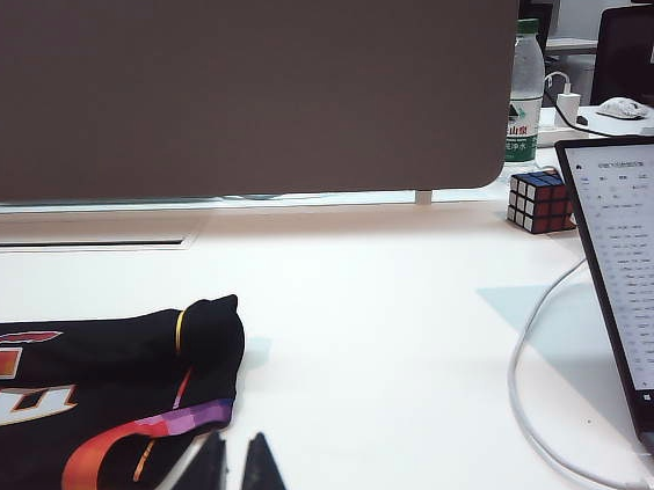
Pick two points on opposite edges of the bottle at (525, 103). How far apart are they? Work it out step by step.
Real span ≈ 19.4 cm
Opposite edges: (520, 162), (533, 18)
Span in the image = √((533 - 520)² + (162 - 18)²) = 145 px
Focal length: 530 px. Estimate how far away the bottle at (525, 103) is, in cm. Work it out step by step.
Depth = focal length · real span / span in the image = 530 · 19.4 / 145 = 70.9 cm
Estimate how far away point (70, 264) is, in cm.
61.4
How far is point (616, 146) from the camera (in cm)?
36.1
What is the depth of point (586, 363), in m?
0.39
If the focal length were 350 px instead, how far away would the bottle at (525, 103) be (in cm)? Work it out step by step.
Depth = focal length · real span / span in the image = 350 · 19.4 / 145 = 46.8 cm
